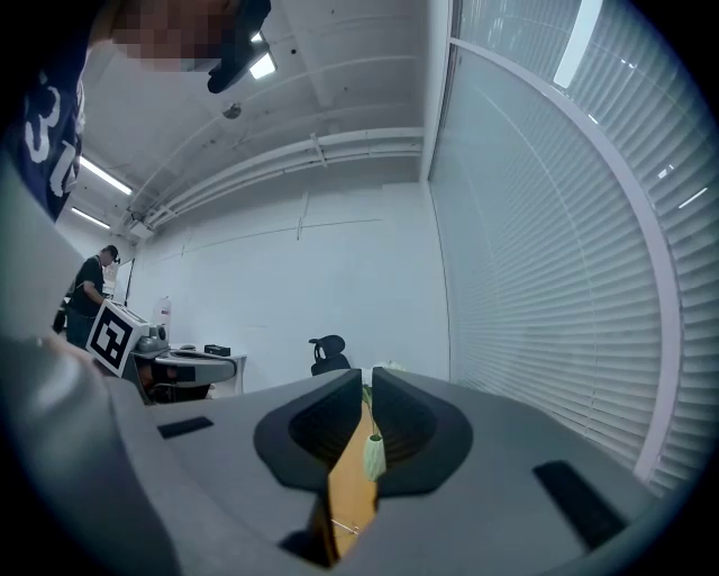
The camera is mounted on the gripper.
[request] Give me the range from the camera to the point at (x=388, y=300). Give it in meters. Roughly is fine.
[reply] 1.43 meters
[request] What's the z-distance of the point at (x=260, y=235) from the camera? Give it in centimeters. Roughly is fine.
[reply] 182 centimeters
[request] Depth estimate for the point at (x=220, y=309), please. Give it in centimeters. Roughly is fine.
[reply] 169 centimeters
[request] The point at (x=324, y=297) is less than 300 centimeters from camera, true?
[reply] Yes
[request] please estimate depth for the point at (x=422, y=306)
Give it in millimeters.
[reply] 1360 millimeters
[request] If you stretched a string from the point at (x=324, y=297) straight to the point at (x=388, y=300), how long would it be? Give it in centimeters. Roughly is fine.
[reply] 58 centimeters
